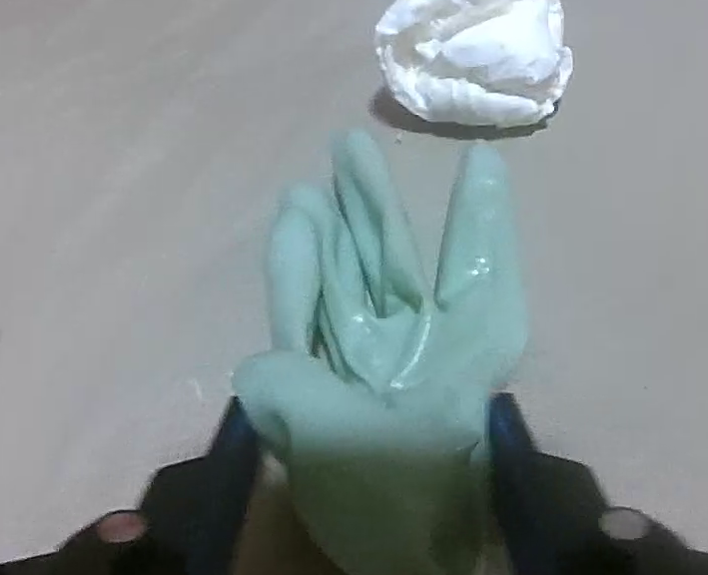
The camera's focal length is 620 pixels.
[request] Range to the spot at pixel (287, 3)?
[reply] 27.0cm
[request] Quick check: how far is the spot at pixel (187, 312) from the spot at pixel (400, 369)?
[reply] 7.2cm
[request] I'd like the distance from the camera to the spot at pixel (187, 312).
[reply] 16.8cm
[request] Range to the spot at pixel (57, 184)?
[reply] 21.9cm
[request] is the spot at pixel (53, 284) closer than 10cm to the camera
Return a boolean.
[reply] false
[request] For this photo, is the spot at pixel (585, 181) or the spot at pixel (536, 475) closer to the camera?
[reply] the spot at pixel (536, 475)
